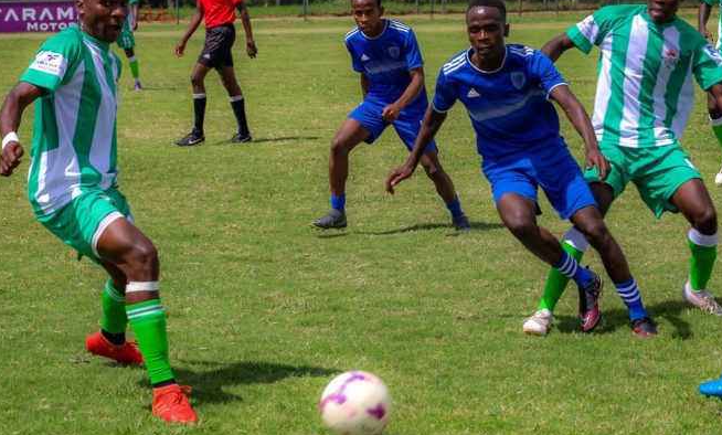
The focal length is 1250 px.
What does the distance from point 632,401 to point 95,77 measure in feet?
9.98

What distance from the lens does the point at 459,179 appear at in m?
13.0

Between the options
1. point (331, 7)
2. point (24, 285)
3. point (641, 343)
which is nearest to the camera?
point (641, 343)

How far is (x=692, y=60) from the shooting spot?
760 centimetres

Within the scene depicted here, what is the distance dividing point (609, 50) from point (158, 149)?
8.43 metres

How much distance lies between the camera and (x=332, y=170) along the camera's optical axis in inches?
423

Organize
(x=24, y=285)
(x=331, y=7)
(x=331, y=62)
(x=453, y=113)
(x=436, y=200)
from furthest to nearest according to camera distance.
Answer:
1. (x=331, y=7)
2. (x=331, y=62)
3. (x=453, y=113)
4. (x=436, y=200)
5. (x=24, y=285)

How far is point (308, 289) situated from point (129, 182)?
5032 mm

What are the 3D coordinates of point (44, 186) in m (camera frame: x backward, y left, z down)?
(-6.04, 1.54, -0.15)

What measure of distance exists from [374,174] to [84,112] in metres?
7.46

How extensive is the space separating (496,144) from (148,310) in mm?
2600

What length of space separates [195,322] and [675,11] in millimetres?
3489

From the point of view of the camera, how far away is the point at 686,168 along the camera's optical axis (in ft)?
24.6

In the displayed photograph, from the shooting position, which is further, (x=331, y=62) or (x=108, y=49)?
(x=331, y=62)

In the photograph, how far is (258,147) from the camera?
15277 mm

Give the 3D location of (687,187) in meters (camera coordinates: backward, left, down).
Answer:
(-7.41, -1.93, -0.18)

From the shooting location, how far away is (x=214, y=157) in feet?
47.8

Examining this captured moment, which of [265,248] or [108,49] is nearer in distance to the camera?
[108,49]

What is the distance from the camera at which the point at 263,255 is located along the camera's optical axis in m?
9.68

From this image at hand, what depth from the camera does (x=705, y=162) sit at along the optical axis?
13698 mm

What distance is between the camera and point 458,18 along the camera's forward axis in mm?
45069

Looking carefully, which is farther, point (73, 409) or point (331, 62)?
point (331, 62)

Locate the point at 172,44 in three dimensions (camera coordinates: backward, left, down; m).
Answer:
(-32.64, 4.94, -4.53)
